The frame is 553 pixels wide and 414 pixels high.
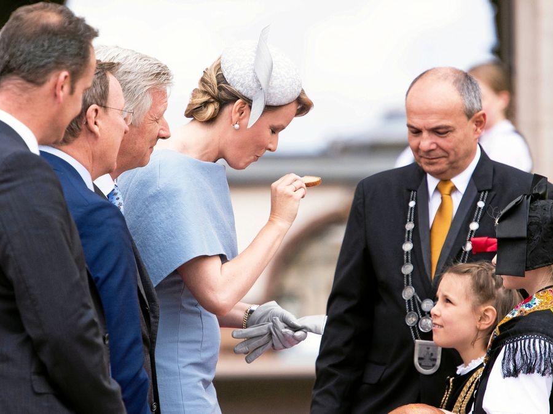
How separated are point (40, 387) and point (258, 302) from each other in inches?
531

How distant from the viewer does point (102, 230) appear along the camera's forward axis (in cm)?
443

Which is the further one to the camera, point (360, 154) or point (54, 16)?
point (360, 154)

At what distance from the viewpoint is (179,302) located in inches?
225

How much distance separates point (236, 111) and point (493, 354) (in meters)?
1.18

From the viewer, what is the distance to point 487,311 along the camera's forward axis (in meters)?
5.90

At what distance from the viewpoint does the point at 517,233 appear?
5264 mm

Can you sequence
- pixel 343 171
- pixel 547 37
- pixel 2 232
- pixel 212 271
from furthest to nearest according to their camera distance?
pixel 343 171 > pixel 547 37 > pixel 212 271 > pixel 2 232

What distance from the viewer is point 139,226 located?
5644 mm

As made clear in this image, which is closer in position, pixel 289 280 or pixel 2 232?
pixel 2 232

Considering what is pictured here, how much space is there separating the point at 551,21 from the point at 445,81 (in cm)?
883

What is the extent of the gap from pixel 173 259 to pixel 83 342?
4.96 ft

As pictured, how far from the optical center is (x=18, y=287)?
3872 mm

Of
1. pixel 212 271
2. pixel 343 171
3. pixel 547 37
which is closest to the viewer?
pixel 212 271

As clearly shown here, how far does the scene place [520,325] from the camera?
513 centimetres

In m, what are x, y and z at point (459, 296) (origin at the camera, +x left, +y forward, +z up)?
(-0.53, 5.89, -0.26)

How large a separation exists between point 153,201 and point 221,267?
263 mm

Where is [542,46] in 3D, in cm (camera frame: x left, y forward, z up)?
(-204, 1541, 123)

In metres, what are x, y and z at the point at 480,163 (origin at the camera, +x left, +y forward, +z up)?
(-0.68, 6.75, 0.15)

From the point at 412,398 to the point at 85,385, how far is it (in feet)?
8.24

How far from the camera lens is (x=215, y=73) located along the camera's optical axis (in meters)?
6.05

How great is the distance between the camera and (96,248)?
4.41m

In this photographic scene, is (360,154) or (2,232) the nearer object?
(2,232)
